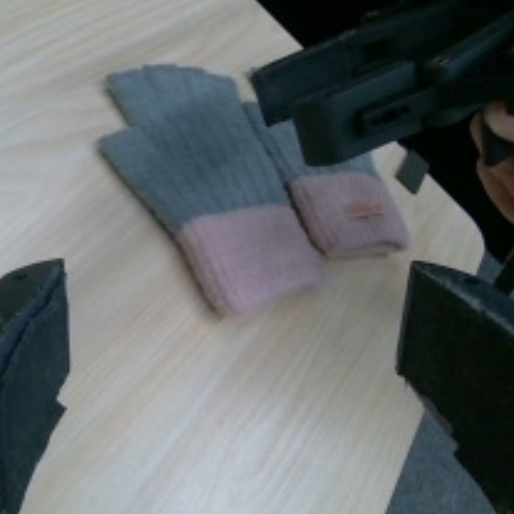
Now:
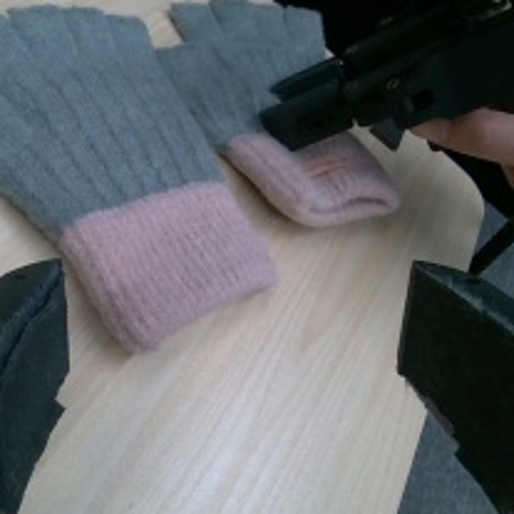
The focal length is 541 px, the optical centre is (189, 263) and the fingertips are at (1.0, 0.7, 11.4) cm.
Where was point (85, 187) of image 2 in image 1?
[196, 198]
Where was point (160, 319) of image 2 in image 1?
[247, 293]
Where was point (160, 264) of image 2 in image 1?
[247, 257]
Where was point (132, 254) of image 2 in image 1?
[229, 247]
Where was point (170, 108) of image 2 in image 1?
[252, 147]
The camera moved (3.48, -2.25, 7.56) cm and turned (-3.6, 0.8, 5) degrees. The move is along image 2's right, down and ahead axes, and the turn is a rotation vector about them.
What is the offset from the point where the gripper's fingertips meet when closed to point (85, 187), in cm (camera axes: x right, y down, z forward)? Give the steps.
In image 1: (196, 198)
Lens distortion: small
Corrected for the turn = (196, 198) rotated by (3.6, -0.8, -5) degrees = (181, 163)
Disparity in x = 181 - 85 = 96 px
Pixels from centre = 181 - 189 = -8 px
Depth = (focal length * move right - pixels from centre * move ahead) / disparity = (541 * 3.48 - (-8) * 7.56) / 96 = (1882.68 - (-60.48)) / 96 = 1943.16 / 96 = 20.2 cm
Right of the camera = (x - centre x) * depth / focal length = (85 - 189) * 20.2 / 541 = -3.9 cm
Down from the camera = (y - centre y) * depth / focal length = (187 - 263) * 20.2 / 541 = -2.8 cm
From the fingertips = (right, down, depth) - fingertips = (-3.9, -2.8, 20.2) - (1.0, 0.7, 11.4) = (-4.9, -3.5, 8.8) cm
Between the fingers? no
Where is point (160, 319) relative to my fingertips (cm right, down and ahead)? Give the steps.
In image 1: (247, 293)
Lens distortion: small
Corrected for the turn = (247, 293) rotated by (3.6, -0.8, -5) degrees = (240, 254)
Disparity in x = 240 - 160 = 80 px
Pixels from centre = 240 - 189 = 51 px
Depth = (focal length * move right - pixels from centre * move ahead) / disparity = (541 * 3.48 - 51 * 7.56) / 80 = (1882.68 - 385.56) / 80 = 1497.12 / 80 = 18.7 cm
Right of the camera = (x - centre x) * depth / focal length = (160 - 189) * 18.7 / 541 = -1.0 cm
Down from the camera = (y - centre y) * depth / focal length = (319 - 263) * 18.7 / 541 = 1.9 cm
From the fingertips = (right, down, depth) - fingertips = (-1.0, 1.9, 18.7) - (1.0, 0.7, 11.4) = (-2.0, 1.2, 7.3) cm
Between the fingers? no
